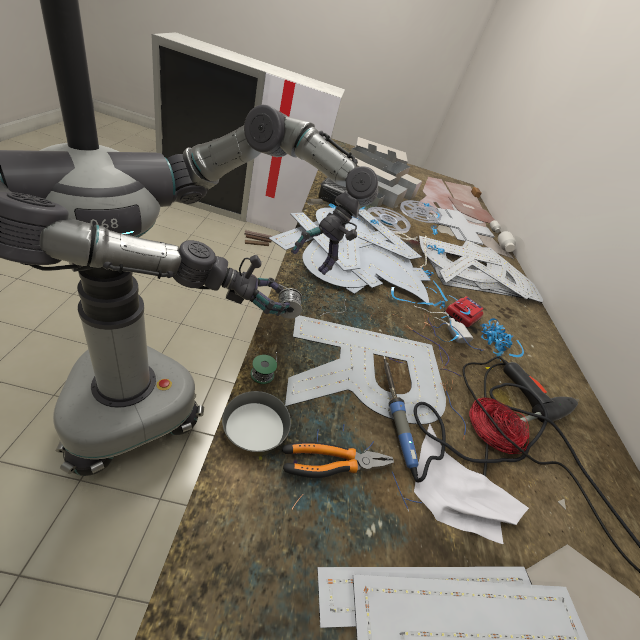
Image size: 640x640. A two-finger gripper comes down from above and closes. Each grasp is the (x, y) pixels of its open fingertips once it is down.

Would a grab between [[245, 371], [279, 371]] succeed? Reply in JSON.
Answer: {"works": true}

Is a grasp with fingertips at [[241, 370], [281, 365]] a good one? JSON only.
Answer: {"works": true}

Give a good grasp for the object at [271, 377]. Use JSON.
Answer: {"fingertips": [[246, 368], [279, 375]]}

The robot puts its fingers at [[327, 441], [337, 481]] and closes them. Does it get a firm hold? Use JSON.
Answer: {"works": true}

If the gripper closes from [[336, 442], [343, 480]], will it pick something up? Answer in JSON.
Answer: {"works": true}

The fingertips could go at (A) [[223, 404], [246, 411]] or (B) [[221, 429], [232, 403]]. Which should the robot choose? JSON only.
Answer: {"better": "A", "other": "finger_hits_object"}

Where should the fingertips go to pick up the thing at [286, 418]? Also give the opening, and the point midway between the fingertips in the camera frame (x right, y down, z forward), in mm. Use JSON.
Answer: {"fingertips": [[259, 413], [269, 391]], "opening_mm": 50, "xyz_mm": [-99, 147, 640]}

